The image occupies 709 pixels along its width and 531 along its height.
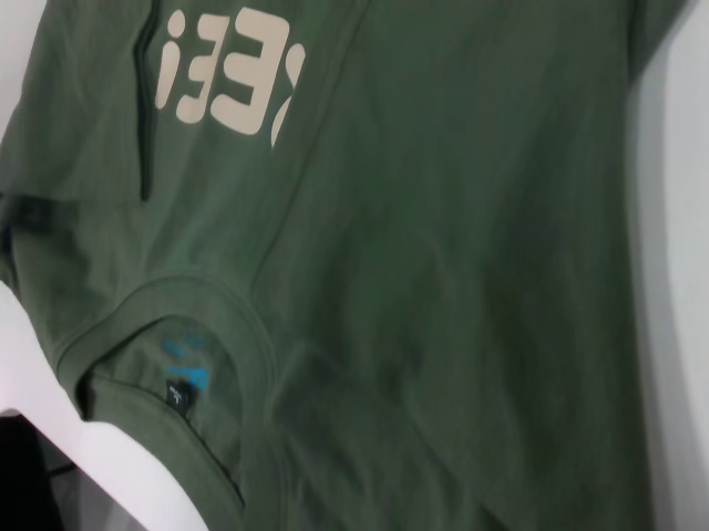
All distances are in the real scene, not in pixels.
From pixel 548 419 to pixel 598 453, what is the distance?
0.054ft

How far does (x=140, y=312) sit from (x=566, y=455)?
0.240 meters

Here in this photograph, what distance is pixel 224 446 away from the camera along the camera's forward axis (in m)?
0.307

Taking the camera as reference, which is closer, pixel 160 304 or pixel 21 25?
pixel 160 304

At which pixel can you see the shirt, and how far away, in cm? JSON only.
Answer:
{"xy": [443, 221], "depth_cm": 23.6}

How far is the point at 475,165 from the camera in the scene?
22.9 cm

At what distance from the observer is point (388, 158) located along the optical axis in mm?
256

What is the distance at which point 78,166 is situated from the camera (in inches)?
15.83

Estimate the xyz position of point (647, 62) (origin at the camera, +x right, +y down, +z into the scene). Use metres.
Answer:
(0.085, -0.061, 0.202)

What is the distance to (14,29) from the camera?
512 millimetres

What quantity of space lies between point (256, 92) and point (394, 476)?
7.20 inches

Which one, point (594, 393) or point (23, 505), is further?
point (23, 505)

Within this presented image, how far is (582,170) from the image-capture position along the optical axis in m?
0.206

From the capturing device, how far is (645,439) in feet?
0.643

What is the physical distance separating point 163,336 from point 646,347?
23.6 cm

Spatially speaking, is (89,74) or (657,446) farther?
(89,74)

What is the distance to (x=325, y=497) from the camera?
26.4cm

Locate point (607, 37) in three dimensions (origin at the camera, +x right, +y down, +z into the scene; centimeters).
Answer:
(7.4, -6.9, 20.3)
